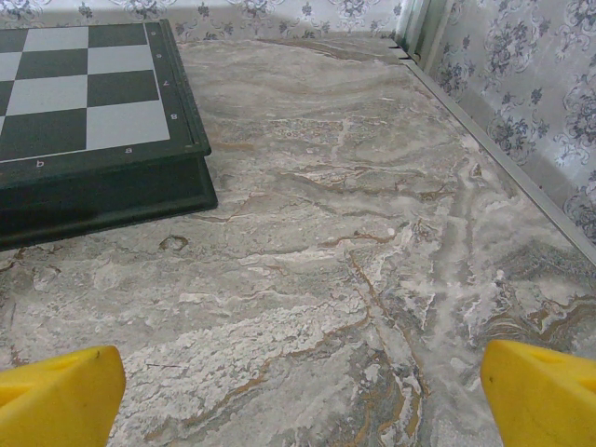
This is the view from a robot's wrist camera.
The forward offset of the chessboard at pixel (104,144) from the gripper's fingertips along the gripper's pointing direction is 11.5 centimetres.
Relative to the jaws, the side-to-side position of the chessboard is 10.0 centimetres left.
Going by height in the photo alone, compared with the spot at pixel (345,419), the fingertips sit higher.
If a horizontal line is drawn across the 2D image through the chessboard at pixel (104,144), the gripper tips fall below it.
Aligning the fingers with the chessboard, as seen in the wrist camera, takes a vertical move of 3.0 centimetres up.
